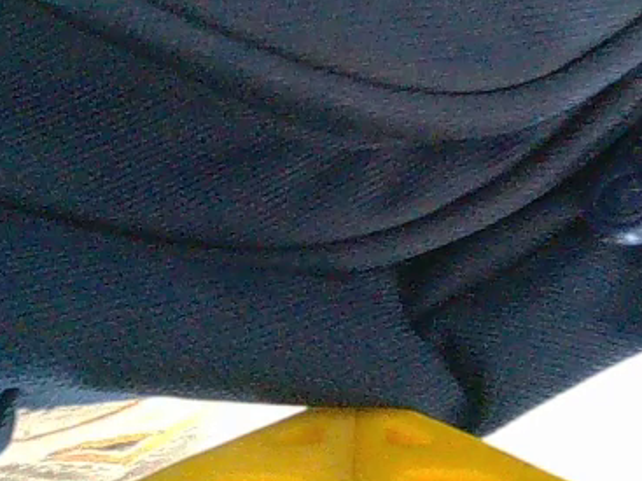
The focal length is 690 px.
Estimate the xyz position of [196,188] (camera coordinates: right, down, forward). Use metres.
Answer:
(-0.015, -0.007, 0.085)

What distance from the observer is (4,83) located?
74 millimetres

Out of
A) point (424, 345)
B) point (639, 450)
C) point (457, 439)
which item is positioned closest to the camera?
point (457, 439)

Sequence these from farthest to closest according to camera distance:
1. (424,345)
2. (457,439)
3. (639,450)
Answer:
(639,450), (424,345), (457,439)

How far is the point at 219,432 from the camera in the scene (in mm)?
147

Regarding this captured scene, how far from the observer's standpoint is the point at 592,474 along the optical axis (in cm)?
16.2

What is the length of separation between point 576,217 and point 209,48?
65mm

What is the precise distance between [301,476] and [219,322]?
0.02 meters

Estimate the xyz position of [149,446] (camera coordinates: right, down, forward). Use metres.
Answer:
(-0.035, 0.042, 0.146)

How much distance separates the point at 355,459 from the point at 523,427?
9.2 centimetres

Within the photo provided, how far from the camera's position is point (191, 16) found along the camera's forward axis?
0.07 metres

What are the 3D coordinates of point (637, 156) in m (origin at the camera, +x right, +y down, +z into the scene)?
(0.046, -0.012, 0.098)

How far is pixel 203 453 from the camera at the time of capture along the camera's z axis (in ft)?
0.25

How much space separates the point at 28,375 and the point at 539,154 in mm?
72

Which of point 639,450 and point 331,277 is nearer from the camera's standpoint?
point 331,277

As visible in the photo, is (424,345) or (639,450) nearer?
(424,345)

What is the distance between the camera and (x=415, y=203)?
0.09 m

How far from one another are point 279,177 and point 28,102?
0.099 ft

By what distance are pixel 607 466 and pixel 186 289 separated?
0.403ft

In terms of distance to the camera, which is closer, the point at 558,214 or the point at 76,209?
the point at 76,209

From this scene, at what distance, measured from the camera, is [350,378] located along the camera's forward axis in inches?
3.55

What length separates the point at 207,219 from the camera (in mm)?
87

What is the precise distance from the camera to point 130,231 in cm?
8.6
